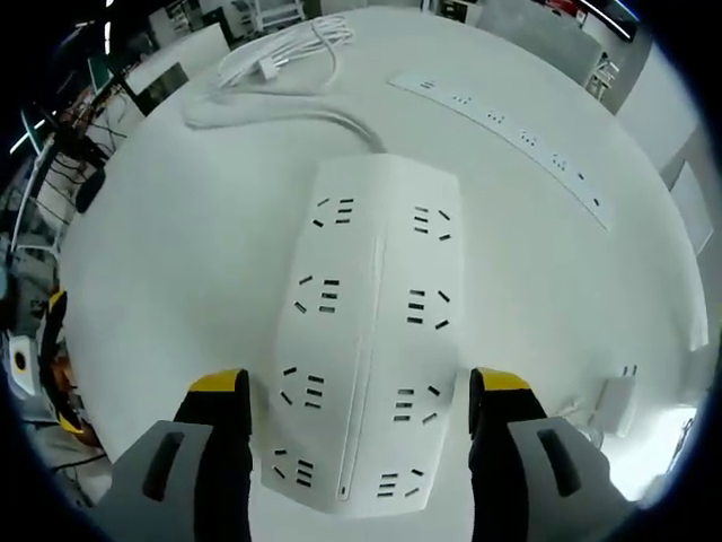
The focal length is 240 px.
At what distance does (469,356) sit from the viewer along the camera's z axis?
150mm

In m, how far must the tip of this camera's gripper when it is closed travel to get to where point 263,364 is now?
0.086

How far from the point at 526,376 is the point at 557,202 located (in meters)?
0.182

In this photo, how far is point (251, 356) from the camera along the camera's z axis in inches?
6.14

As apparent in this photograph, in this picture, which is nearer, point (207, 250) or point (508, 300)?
point (508, 300)

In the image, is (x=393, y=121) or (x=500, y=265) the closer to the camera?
(x=500, y=265)

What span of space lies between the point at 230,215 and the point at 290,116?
139 millimetres

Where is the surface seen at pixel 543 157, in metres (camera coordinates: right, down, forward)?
(0.224, -0.137, 0.203)

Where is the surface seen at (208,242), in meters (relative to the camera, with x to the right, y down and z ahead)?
(-0.138, -0.025, 0.186)

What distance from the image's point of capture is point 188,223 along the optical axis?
19.4 centimetres

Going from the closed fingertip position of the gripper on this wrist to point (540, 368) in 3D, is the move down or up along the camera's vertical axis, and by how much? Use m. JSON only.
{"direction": "down", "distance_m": 0.025}

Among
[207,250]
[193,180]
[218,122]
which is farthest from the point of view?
[218,122]

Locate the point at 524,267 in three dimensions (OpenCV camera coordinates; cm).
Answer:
(13.7, -0.2, 16.6)

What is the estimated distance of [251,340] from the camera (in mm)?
159

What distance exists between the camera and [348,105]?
23.0 centimetres

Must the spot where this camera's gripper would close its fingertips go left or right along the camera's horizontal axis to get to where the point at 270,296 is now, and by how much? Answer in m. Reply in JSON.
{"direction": "left", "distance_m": 0.078}

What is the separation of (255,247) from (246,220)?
30 millimetres

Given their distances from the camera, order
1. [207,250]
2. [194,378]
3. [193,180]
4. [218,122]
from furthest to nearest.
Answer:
[218,122] > [193,180] > [207,250] > [194,378]

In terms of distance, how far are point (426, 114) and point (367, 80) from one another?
107mm

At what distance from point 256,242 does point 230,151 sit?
0.132 metres

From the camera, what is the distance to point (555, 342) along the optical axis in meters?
0.146

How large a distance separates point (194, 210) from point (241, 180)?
61 millimetres

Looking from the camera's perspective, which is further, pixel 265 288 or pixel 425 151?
pixel 425 151

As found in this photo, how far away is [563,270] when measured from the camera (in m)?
0.163

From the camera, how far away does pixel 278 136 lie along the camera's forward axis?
0.220 m

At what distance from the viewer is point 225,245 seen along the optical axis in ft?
0.602

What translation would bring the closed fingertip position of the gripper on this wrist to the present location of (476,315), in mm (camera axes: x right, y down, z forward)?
(74, -22, 30)
